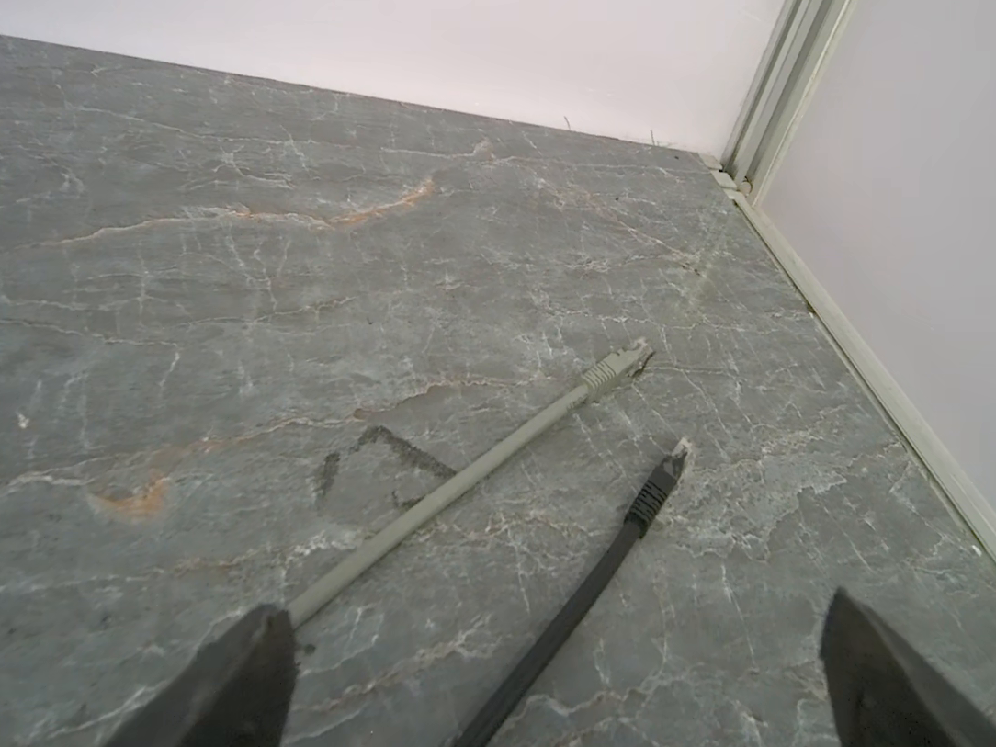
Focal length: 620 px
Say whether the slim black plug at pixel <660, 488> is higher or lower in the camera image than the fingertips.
In the camera image, the slim black plug at pixel <660, 488> appears higher than the fingertips.
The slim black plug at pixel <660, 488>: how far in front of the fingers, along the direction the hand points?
4.2 in along the approach axis.
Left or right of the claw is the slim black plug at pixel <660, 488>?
Should be right.
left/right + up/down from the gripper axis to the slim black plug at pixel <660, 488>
Shift 1.5 in right and 2.8 in down.
